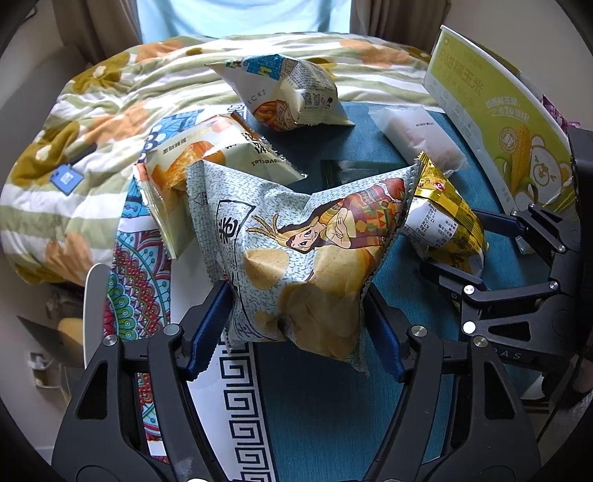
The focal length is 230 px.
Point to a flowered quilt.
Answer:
(93, 111)

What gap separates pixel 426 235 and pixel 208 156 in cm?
14.7

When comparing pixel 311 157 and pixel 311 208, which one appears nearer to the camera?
pixel 311 208

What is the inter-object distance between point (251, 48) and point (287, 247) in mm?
895

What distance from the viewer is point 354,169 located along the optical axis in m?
0.20

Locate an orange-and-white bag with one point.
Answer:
(208, 156)

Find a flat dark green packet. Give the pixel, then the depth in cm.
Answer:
(356, 171), 19.5 cm

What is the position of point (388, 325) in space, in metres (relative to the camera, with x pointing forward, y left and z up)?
(0.078, -0.036, -0.038)

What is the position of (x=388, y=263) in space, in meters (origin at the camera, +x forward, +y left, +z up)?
(0.159, -0.069, -0.027)

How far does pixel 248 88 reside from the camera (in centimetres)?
17.5

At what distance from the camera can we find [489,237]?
0.551 ft

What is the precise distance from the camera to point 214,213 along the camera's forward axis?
0.343 ft

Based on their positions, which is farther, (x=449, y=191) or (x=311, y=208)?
(x=449, y=191)

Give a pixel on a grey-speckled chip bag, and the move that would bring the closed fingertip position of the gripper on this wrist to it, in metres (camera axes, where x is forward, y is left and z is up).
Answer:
(297, 260), offset (-0.042, -0.001, 0.022)

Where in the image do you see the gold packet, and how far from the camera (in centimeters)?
(445, 219), 12.9 centimeters

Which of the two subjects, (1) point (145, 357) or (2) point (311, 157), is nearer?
(1) point (145, 357)

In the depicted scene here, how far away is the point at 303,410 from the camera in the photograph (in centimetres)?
11.4

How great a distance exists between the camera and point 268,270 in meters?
0.09

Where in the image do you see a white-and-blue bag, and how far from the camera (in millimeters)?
[289,93], 145 millimeters

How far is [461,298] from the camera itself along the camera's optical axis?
10.4 centimetres

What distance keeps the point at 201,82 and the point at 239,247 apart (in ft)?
2.45

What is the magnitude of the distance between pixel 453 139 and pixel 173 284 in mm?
346

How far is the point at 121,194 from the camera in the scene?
413mm
